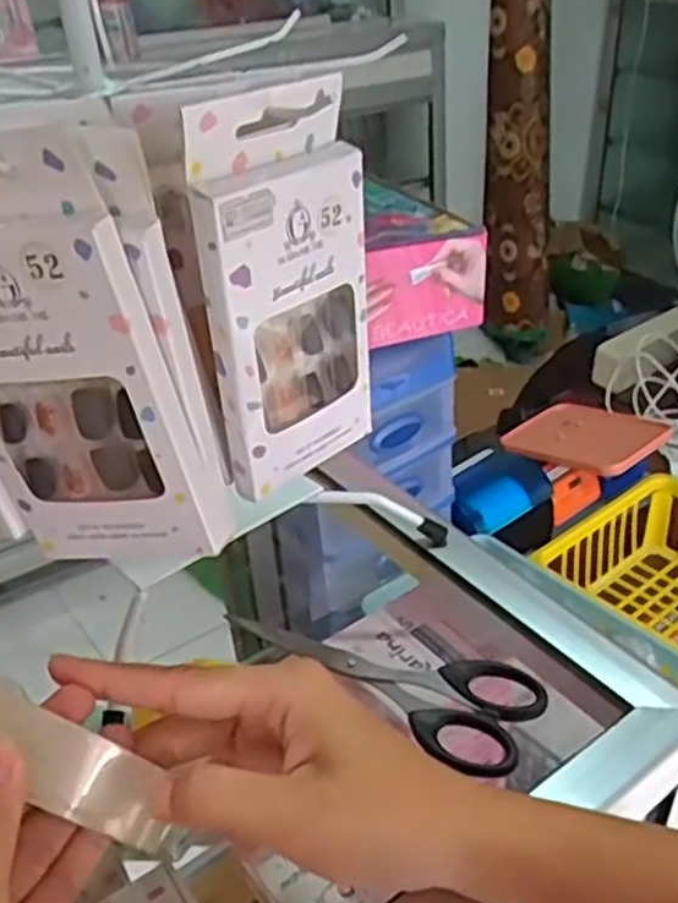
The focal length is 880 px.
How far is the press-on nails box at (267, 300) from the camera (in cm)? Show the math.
Opposite edges: (335, 101), (248, 498)
True size ≈ 14.9 cm
Apparent size = √((335 - 248)² + (498 - 101)²) = 406 px
Depth = focal length · true size / apparent size = 880 · 14.9 / 406 = 32.3 cm
